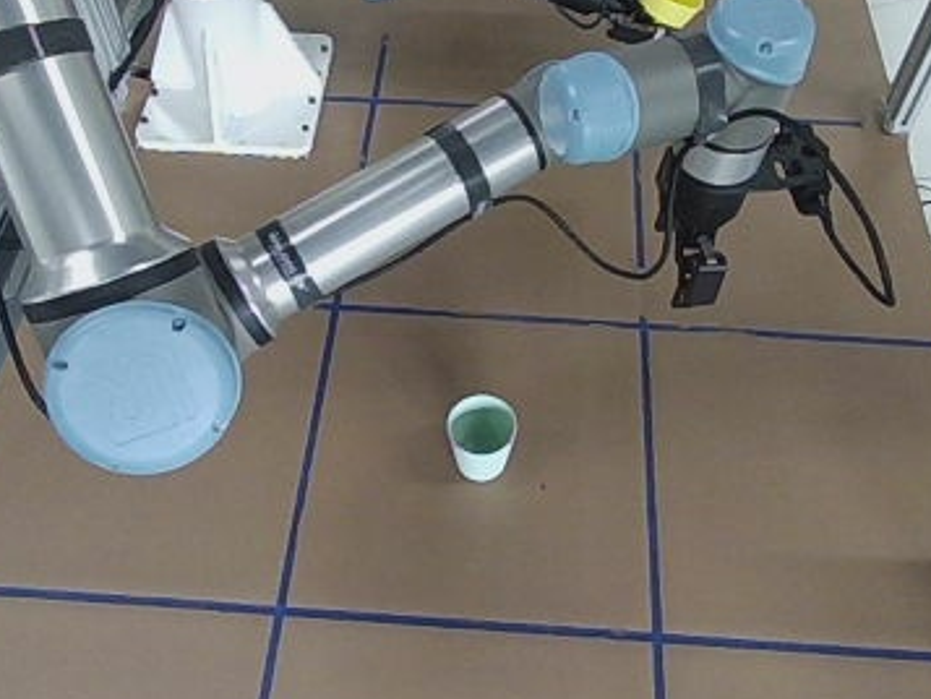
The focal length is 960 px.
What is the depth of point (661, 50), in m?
0.684
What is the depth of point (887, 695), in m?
0.973
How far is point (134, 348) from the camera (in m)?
0.590
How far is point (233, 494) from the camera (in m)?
1.100
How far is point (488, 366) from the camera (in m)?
1.197
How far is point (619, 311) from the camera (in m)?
1.254
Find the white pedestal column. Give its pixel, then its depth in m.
(225, 71), 1.369 m
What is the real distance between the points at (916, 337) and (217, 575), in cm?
90.1
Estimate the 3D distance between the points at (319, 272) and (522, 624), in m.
0.462
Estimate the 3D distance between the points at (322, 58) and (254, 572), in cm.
84.4
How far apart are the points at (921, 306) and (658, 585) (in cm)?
54.2
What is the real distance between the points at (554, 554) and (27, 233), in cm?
66.1
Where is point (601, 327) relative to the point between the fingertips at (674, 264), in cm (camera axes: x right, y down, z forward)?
-3.3, 5.8, 27.4
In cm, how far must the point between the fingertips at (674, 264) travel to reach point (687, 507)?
29.9
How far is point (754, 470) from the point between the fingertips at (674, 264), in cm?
30.5
